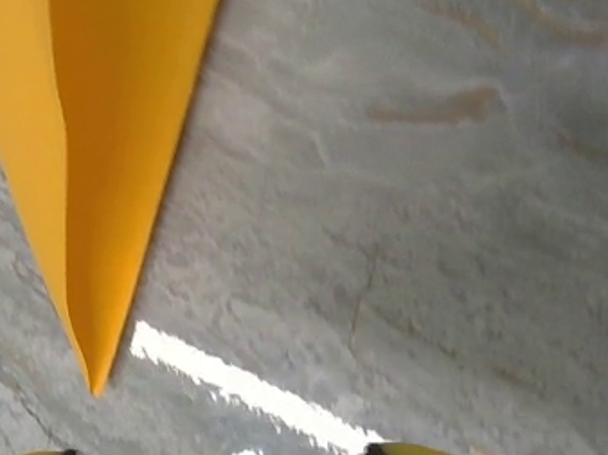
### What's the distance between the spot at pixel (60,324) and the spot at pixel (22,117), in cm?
5.1 centimetres

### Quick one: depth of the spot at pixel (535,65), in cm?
12.9 centimetres

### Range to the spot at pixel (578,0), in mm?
126 millimetres

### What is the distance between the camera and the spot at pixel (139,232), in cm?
15.3 centimetres

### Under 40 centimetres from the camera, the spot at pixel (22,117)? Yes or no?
yes

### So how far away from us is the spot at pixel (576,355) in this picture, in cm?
13.3 centimetres

